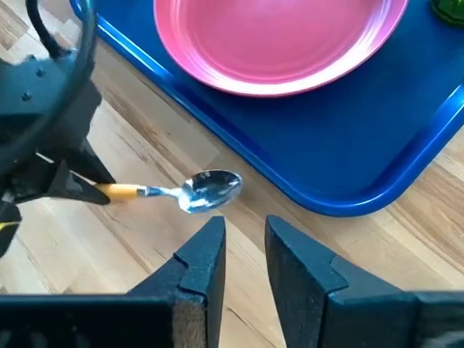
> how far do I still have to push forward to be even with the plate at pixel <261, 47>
257 mm
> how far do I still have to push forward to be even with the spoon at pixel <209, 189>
153 mm
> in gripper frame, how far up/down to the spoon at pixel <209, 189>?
51 mm down
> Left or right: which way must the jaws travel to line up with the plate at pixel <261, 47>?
right
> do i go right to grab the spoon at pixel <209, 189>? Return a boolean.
false
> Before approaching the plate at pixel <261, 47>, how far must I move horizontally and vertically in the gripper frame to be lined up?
33 mm right; 65 mm up
